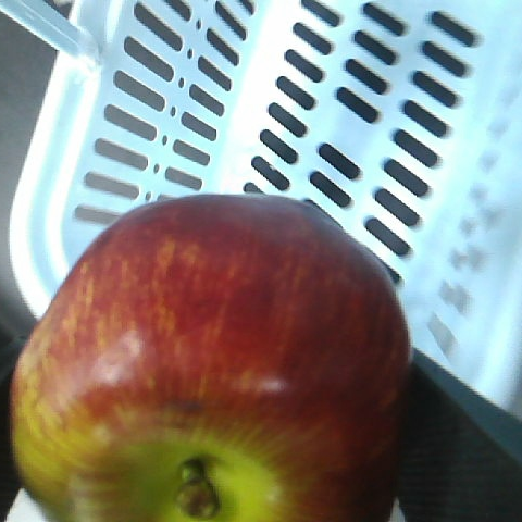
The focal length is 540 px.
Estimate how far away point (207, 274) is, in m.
0.088
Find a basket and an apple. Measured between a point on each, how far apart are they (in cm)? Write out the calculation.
Basket: pixel (406, 116), depth ≈ 31.7 cm
Apple: pixel (212, 369), depth ≈ 8.0 cm
Gap in the image plane ≈ 14.5 cm
Depth gap = 31.7 - 8.0 = 23.7 cm
Distance = sqrt(gap in the image plane^2 + depth gap^2) = sqrt(14.5^2 + 23.7^2) = 27.8 cm
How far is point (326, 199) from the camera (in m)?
0.328
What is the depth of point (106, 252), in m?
0.097
